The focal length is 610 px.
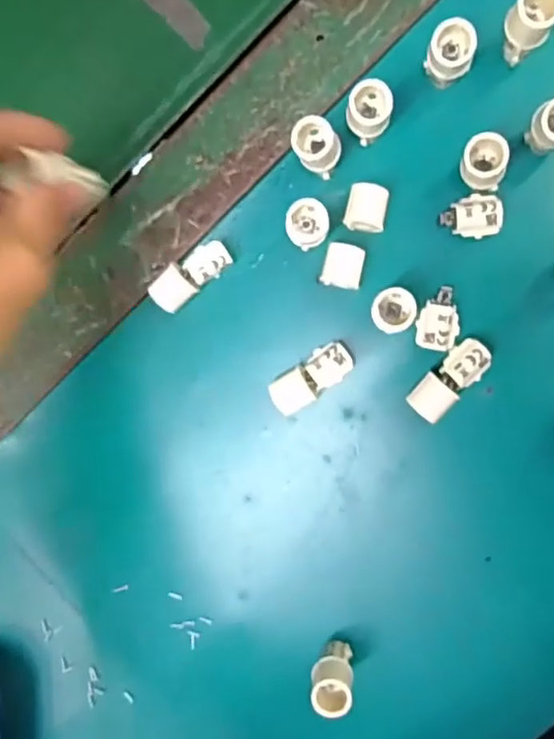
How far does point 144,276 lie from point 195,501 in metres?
0.125

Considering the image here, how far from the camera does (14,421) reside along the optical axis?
1.147ft

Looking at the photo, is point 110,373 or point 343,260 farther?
point 110,373

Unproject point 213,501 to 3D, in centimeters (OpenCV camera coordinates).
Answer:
(-3.4, 7.2, 33.7)

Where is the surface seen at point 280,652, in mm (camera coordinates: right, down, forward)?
(2, 152, 329)

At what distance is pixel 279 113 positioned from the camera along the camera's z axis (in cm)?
31.5

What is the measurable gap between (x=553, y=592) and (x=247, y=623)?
0.533 ft

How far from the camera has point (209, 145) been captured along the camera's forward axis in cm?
32.1

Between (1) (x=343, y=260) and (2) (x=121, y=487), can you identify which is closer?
(1) (x=343, y=260)

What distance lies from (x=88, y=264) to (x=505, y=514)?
0.842ft

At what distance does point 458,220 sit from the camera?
29.1cm

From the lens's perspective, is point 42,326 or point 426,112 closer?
point 426,112

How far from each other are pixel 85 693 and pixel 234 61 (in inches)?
13.95

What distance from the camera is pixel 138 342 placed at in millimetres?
338

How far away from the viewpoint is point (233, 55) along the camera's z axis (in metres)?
0.326

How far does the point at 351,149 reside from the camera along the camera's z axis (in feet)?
1.019

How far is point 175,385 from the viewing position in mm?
339

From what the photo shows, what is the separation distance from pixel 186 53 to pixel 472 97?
0.152 m

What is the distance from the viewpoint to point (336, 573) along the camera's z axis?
12.71 inches

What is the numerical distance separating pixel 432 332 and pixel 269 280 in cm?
9.0

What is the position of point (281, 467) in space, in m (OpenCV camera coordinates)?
(0.003, 0.052, 0.328)
